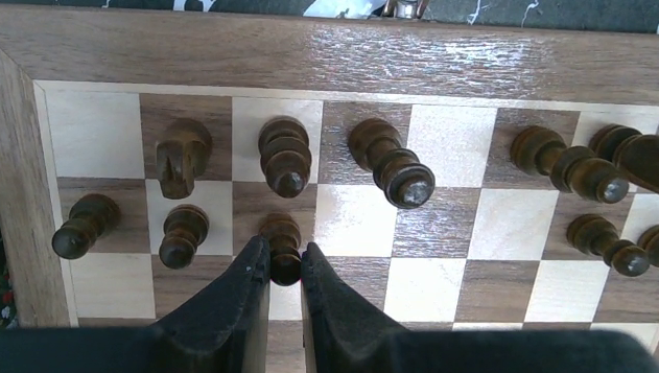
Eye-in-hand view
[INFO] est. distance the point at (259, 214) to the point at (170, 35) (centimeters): 7
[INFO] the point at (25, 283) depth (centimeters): 16
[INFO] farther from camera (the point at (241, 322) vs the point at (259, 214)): point at (259, 214)
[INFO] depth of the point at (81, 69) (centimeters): 14
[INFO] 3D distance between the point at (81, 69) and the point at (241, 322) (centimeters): 11
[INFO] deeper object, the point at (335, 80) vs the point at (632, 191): point at (632, 191)
